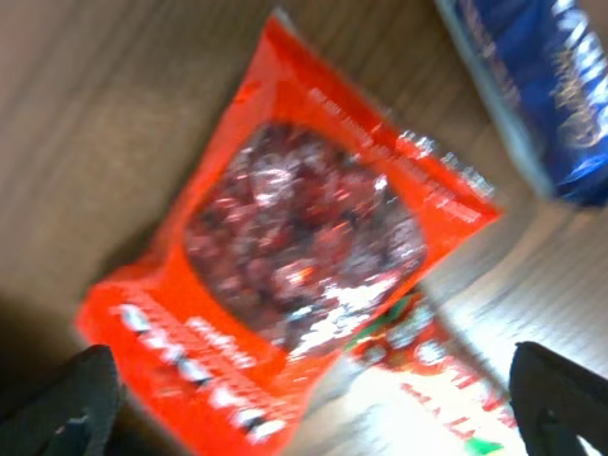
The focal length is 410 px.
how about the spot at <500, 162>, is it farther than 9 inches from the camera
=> no
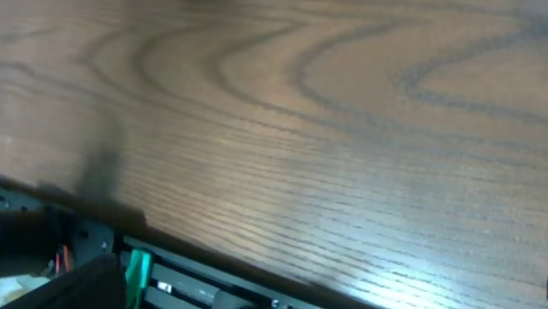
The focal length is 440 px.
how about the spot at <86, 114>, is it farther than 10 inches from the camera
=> yes
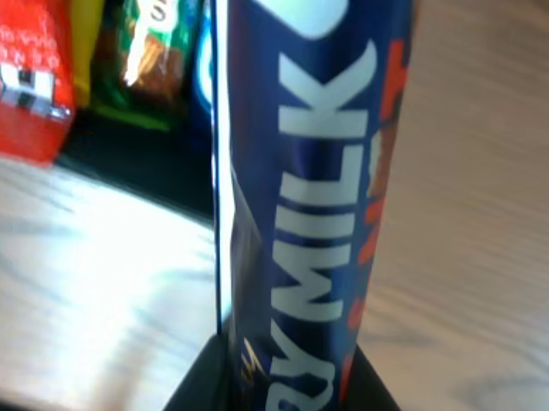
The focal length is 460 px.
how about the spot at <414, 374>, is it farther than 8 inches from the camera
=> yes
